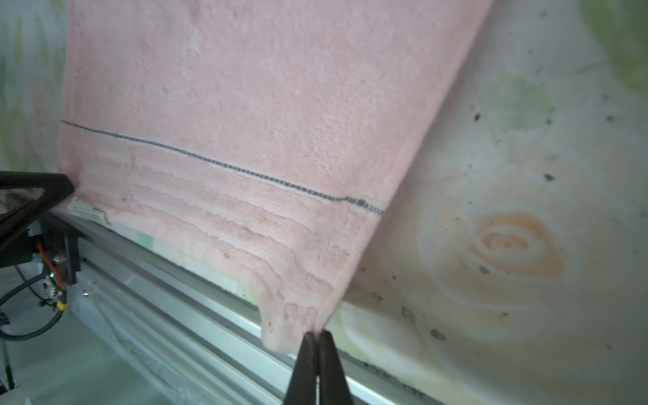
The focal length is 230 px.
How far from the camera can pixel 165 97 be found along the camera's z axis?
14.8cm

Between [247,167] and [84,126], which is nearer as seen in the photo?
[247,167]

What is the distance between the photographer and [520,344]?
94 mm

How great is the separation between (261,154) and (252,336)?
0.121 meters

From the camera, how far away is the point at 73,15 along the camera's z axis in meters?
0.187

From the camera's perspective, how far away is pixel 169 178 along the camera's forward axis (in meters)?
0.158

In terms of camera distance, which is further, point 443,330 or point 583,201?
point 443,330

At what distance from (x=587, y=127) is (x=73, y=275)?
0.449m

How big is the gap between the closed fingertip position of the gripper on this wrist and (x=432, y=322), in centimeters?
5.7

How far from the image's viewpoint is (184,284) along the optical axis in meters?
0.189

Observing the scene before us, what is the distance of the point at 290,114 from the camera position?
0.361 ft

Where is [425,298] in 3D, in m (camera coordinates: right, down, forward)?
(0.051, 0.037, 0.107)

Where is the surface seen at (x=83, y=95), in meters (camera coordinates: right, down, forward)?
(-0.203, -0.097, 0.196)

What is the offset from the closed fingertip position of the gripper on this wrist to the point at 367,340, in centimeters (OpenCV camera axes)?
(2.8, 1.4, 3.0)

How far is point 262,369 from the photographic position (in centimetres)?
16.3

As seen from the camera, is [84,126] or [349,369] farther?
[84,126]

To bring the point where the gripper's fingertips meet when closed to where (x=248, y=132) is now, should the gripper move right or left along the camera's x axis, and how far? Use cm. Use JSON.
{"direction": "left", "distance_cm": 3.7}

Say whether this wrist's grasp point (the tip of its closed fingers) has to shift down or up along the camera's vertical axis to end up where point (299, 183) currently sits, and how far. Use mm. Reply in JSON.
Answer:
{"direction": "up", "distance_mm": 65}

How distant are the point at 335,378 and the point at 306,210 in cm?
6.8

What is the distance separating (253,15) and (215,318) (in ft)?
0.618

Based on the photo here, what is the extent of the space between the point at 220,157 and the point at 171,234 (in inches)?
2.91

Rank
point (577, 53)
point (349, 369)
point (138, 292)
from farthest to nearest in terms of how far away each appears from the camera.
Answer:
1. point (138, 292)
2. point (349, 369)
3. point (577, 53)

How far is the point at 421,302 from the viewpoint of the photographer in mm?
108

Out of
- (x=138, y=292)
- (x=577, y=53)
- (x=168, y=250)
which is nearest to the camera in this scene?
(x=577, y=53)

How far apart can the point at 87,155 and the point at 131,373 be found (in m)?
0.222

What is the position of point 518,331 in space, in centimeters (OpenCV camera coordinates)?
(8.3, 4.5, 9.3)

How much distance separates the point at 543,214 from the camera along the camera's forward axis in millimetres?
85
